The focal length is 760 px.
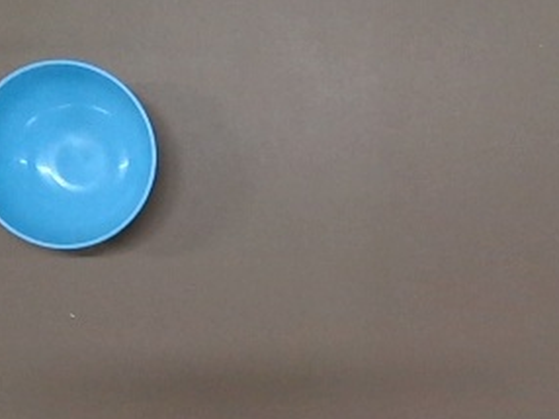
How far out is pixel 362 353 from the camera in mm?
604

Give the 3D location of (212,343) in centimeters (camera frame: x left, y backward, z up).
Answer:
(5.4, -60.4, -10.8)

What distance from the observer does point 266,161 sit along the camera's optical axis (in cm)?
60.2

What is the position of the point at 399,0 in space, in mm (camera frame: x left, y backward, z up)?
(-93, -600, 160)

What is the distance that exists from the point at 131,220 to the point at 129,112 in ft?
0.264

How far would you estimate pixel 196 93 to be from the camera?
0.601 metres

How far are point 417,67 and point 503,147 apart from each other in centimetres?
9.3

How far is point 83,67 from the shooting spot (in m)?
0.549

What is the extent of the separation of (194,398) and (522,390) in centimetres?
26.8

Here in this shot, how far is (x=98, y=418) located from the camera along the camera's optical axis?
23.78 inches

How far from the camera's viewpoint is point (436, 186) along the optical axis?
60.2 centimetres

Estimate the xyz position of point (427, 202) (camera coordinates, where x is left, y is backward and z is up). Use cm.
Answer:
(-11.7, -60.2, 0.5)

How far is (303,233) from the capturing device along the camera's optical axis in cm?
60.2

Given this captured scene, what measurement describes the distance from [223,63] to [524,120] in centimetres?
24.1

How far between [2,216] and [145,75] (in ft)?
0.501

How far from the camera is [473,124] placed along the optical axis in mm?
602

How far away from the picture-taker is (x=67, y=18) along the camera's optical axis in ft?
1.967

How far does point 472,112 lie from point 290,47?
15.1 centimetres
